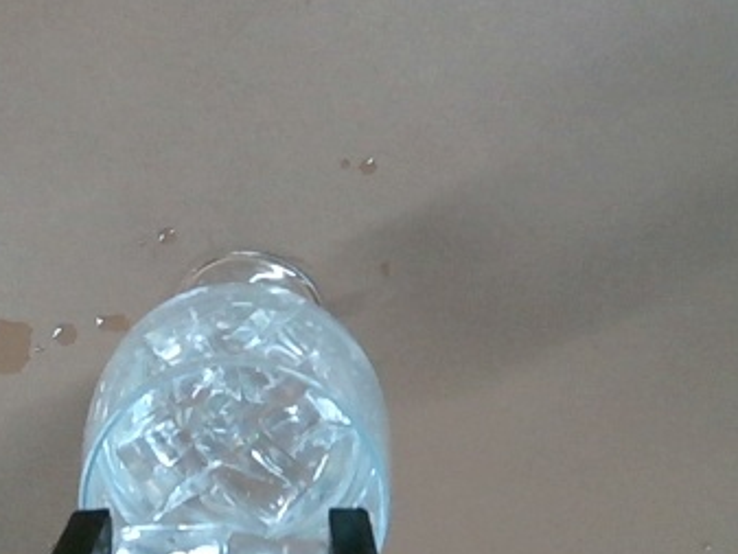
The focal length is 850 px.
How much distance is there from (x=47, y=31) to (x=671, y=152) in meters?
0.272

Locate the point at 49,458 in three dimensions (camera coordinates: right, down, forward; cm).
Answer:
(-14.2, 8.1, 36.6)

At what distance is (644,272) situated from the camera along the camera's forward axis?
0.384 meters

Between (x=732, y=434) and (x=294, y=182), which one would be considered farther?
(x=732, y=434)

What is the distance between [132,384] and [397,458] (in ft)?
0.730

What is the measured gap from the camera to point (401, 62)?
0.360 metres

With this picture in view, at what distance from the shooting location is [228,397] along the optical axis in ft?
0.574

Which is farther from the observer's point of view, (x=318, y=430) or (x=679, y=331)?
(x=679, y=331)

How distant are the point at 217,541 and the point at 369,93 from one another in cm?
23.6

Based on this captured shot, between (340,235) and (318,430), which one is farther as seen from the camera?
(340,235)

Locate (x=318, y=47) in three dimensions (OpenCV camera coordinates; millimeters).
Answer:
(-22, -97, 355)

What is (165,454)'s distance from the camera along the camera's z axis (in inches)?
6.68

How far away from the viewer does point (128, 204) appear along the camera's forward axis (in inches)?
13.97

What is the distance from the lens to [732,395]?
15.61 inches

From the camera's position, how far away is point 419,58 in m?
0.360

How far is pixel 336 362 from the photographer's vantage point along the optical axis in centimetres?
19.2

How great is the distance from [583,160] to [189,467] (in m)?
0.257

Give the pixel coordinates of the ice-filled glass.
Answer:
(235, 419)
